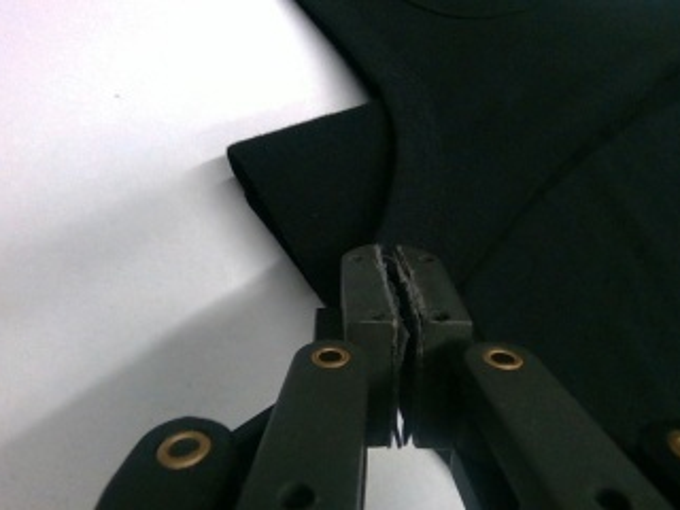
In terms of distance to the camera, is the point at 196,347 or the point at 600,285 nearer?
the point at 196,347

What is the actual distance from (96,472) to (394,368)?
2.96 inches

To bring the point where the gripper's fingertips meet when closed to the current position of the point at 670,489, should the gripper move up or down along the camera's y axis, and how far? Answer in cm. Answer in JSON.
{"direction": "down", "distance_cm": 1.9}

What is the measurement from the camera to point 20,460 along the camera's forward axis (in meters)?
0.101

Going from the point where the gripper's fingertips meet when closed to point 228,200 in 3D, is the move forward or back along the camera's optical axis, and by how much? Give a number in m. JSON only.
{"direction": "forward", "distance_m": 0.031}

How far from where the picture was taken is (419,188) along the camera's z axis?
15.9 cm

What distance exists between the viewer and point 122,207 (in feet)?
0.435

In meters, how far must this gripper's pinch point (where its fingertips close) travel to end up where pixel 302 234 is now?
0.029

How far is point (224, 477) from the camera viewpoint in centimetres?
5.3

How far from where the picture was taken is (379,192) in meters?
0.148

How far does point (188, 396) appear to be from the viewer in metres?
0.117

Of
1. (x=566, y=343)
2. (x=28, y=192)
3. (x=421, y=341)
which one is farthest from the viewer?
(x=566, y=343)

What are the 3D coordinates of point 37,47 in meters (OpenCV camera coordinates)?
(-0.096, -0.066, 0.146)

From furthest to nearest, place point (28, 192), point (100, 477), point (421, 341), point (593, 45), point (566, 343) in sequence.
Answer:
1. point (593, 45)
2. point (566, 343)
3. point (28, 192)
4. point (100, 477)
5. point (421, 341)

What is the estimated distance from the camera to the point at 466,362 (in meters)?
0.071

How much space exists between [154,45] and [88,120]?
0.130 feet

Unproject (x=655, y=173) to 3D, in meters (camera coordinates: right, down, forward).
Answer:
(0.156, -0.040, 0.224)

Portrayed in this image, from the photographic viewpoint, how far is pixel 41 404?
0.107m

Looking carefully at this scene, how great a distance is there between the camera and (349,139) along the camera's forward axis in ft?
0.507

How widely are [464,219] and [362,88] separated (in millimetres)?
67

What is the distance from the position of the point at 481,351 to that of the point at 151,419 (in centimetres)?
8.2

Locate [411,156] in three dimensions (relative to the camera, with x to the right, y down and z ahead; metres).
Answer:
(0.025, -0.035, 0.163)

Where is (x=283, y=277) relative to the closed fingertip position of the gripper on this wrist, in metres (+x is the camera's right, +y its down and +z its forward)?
(-0.028, -0.001, 0.024)

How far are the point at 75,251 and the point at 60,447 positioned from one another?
0.160 ft

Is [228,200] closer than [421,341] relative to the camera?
No

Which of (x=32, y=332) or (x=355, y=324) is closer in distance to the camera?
(x=355, y=324)

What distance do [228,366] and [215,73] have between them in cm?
10.4
